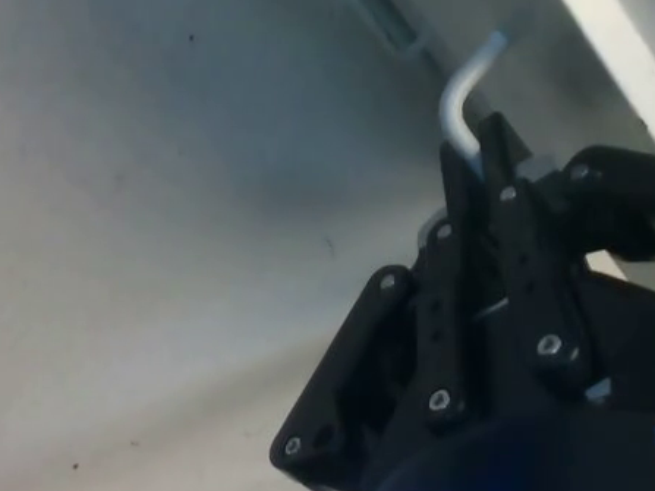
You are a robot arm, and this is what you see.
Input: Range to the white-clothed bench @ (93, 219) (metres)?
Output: About 0.497 metres.
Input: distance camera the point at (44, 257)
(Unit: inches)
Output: Its depth is about 19.4 inches.
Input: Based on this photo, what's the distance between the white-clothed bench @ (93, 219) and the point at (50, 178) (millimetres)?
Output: They're about 30 millimetres apart.
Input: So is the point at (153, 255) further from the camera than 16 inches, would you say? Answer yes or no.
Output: Yes.
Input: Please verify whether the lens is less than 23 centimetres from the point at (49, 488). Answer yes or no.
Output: No.
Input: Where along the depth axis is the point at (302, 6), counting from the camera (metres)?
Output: The point at (302, 6) sits about 0.511 metres away.
